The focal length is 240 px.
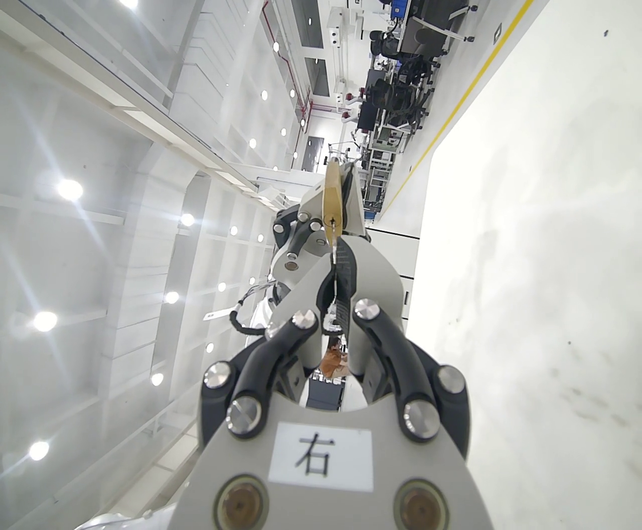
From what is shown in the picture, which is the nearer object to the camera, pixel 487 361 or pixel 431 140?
pixel 487 361

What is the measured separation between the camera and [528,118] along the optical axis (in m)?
0.228

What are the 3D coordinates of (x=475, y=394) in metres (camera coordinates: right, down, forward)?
(0.163, 0.153, 0.247)

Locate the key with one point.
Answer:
(333, 254)

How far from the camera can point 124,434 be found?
3642 millimetres

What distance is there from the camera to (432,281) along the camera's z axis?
430 millimetres

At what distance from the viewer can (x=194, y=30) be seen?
3.773 meters

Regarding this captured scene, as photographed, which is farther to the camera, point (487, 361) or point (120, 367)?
point (120, 367)

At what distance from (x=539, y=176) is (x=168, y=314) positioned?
5.414 metres

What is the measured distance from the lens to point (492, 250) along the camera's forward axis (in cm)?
26.0

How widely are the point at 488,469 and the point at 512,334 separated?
126 millimetres

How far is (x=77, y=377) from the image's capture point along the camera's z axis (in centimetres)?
302.9

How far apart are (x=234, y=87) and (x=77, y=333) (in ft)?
16.036

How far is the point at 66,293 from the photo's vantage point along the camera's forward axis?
2839 mm

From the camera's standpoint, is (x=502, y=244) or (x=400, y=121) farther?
(x=400, y=121)

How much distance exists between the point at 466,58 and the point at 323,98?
17.029 ft

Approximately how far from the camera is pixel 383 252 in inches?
80.70

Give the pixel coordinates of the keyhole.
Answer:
[331,219]

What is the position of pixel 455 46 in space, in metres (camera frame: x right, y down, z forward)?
(1.635, -2.518, 2.819)
